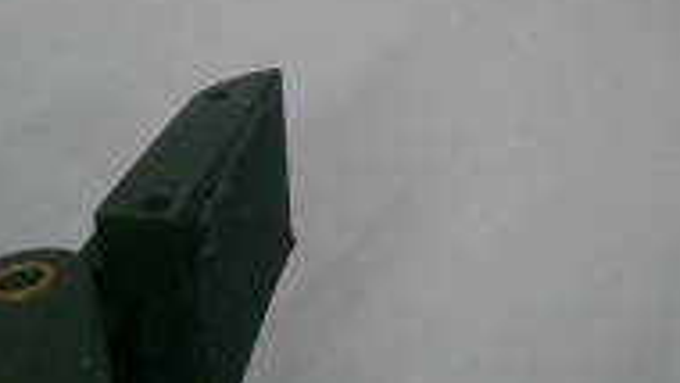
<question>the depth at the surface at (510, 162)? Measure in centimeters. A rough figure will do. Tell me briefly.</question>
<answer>It's about 18 centimeters away.</answer>
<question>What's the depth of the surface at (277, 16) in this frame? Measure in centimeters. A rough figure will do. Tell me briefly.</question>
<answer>Maybe 18 centimeters.</answer>
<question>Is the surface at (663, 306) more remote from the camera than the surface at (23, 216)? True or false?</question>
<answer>true</answer>
